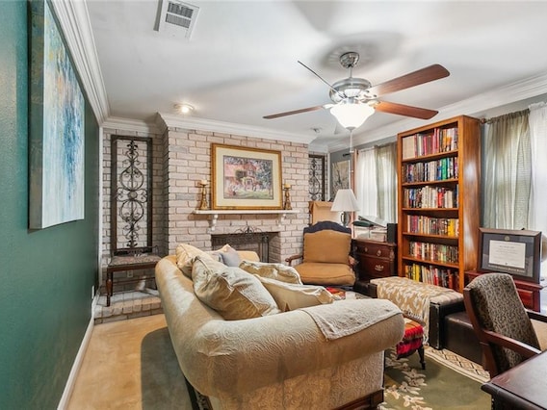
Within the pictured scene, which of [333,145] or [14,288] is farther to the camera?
[333,145]

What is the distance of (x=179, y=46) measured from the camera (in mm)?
2219

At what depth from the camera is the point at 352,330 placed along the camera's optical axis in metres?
1.39

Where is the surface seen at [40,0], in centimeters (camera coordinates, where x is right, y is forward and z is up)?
(-98, 127, 86)

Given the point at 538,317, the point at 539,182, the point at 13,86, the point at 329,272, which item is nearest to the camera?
the point at 13,86

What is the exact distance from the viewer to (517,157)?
2801 mm

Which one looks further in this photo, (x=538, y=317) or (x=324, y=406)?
(x=538, y=317)

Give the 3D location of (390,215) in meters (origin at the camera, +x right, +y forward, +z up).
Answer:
(1.73, 4.25, -0.15)

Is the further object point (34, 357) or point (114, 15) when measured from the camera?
point (114, 15)

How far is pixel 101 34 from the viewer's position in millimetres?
2086

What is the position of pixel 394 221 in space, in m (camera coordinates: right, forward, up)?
(1.76, 4.18, -0.25)

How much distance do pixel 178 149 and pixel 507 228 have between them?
3892 millimetres

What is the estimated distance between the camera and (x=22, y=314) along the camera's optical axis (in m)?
1.17

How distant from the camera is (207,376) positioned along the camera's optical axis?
1.09 m

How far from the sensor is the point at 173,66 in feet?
8.32

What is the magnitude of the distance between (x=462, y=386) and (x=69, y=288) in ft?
9.12

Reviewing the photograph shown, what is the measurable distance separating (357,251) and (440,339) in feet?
6.11

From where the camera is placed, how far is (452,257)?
124 inches

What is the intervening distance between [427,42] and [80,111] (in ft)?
8.57

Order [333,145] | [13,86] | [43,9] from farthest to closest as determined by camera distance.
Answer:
1. [333,145]
2. [43,9]
3. [13,86]

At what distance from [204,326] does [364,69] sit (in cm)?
239

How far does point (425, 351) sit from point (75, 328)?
2.81 meters

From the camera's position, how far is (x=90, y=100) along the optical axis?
2823mm
